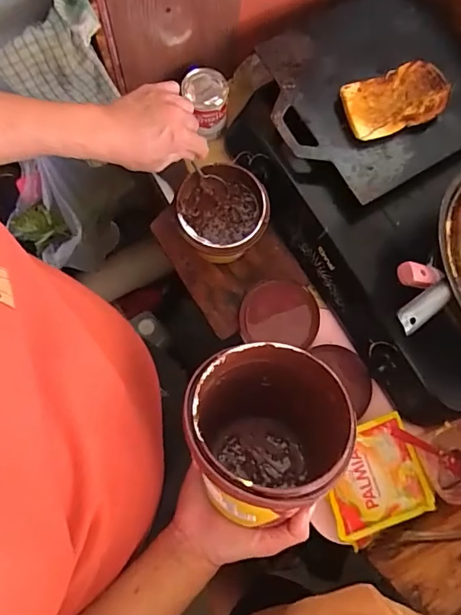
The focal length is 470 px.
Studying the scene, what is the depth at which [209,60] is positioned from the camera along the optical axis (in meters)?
0.751

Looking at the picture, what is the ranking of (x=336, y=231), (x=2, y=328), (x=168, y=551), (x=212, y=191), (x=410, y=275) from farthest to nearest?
1. (x=336, y=231)
2. (x=212, y=191)
3. (x=410, y=275)
4. (x=168, y=551)
5. (x=2, y=328)

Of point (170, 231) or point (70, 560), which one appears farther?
point (170, 231)

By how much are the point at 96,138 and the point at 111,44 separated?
10.58 inches

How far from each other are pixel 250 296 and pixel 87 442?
1.461ft

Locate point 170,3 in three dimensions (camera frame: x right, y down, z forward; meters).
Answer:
(-0.084, -0.428, 0.632)

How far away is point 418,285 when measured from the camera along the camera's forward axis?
0.492 meters

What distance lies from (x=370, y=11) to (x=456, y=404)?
23.40 inches

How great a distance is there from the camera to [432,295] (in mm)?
477

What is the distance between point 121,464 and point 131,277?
3.178 feet

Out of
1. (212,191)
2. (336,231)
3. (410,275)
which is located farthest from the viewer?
(336,231)

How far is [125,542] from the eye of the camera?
0.404 m

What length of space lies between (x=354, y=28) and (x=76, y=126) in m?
0.476

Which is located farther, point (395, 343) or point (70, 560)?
point (395, 343)

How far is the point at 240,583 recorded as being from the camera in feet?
3.359

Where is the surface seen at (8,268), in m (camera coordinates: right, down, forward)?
(-0.148, -0.027, 0.314)

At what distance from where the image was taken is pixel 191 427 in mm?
358

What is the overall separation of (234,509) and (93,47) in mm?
616

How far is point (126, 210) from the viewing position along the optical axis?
128.5 centimetres

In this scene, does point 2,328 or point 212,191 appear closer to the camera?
point 2,328

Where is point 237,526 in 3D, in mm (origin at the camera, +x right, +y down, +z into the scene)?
(7, 193, 435)

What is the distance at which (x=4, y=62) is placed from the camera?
2.029 ft

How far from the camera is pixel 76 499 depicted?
0.316 meters
